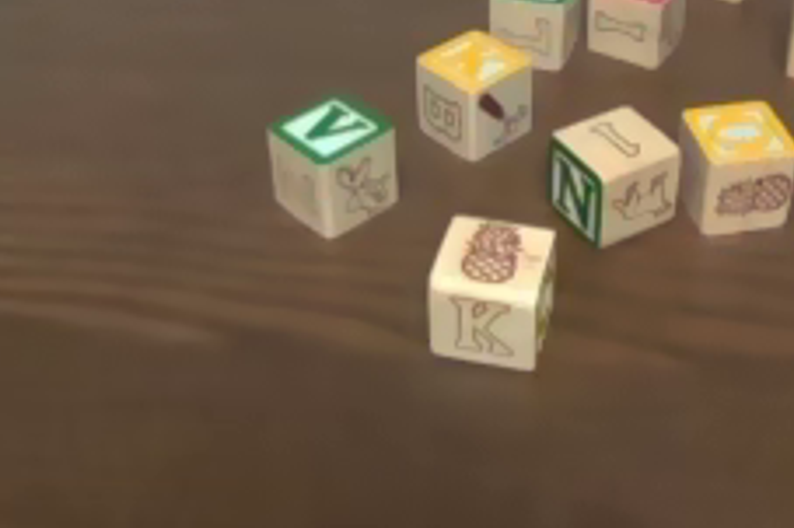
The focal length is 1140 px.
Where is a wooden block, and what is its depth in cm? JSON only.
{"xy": [498, 257], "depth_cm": 31.3}
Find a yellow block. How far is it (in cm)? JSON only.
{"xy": [473, 61], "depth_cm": 39.8}
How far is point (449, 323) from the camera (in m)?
0.314
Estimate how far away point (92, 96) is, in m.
0.436
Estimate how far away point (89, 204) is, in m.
0.382
